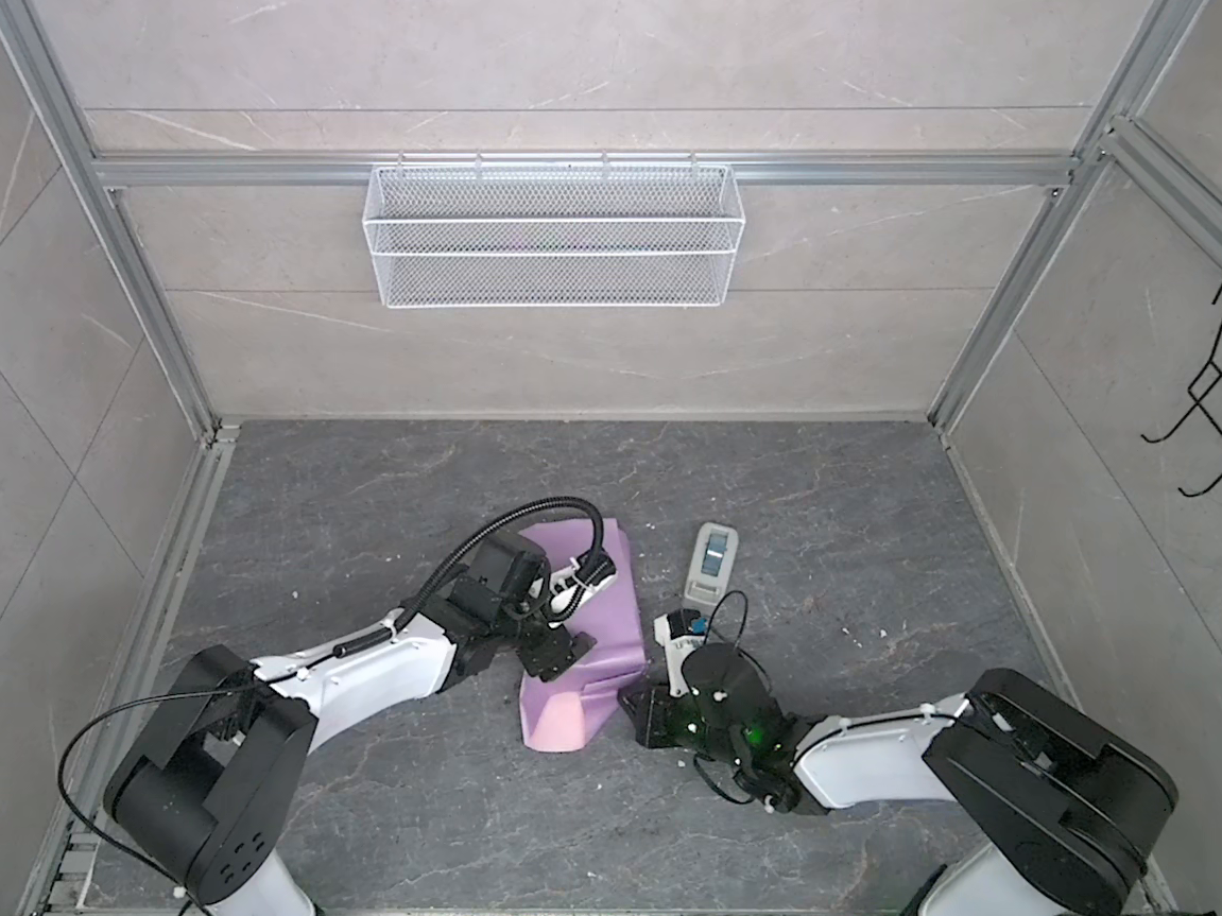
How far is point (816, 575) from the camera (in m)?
1.05
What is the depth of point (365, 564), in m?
1.06
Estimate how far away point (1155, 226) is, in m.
0.85
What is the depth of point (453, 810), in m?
0.85
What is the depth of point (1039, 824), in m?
0.46
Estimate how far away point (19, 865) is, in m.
0.86
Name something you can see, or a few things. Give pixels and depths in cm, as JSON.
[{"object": "white wire mesh basket", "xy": [671, 241], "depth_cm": 90.3}]
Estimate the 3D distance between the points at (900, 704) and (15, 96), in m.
1.22
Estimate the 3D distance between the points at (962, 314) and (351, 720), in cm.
102.2
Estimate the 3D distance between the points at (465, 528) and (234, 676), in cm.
62.4
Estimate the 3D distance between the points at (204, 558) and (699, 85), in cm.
86.9
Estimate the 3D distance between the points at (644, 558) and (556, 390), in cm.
31.9
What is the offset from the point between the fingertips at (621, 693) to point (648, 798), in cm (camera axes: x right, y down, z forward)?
2.4, 10.2, -5.6
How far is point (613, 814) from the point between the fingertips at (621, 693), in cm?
13.4
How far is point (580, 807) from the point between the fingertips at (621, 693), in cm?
13.6
